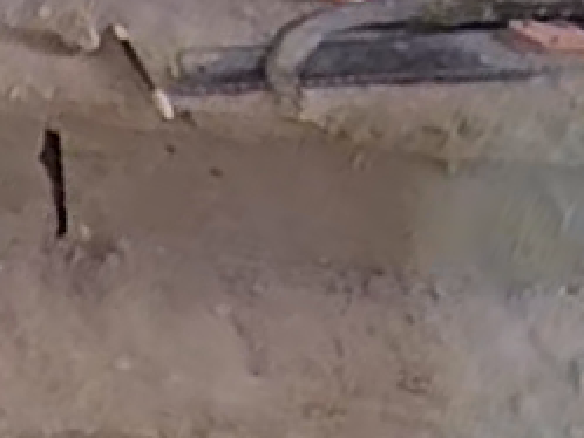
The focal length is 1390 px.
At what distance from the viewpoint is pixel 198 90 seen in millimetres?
1418

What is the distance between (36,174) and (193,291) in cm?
21.2

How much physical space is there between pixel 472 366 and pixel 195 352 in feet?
0.966

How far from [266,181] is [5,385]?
1.123 ft

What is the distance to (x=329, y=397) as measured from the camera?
4.740ft

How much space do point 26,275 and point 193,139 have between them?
0.250 metres

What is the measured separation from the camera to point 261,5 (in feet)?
5.108

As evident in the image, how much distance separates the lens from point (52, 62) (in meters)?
1.434

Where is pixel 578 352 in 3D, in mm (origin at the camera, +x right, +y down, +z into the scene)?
(306, 143, 1498)

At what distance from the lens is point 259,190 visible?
4.885 feet

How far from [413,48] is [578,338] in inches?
14.18

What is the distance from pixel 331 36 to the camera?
1.489 metres

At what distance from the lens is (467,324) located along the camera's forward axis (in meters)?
1.518

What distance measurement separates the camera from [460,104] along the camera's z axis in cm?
144.2

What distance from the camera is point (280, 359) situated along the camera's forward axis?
4.865 ft

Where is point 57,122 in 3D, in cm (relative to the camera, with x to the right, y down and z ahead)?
(-24.2, -9.9, 142.9)

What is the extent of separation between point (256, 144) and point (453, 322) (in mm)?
299

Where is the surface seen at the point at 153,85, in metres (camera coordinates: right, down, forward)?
(-0.146, -0.141, 1.462)
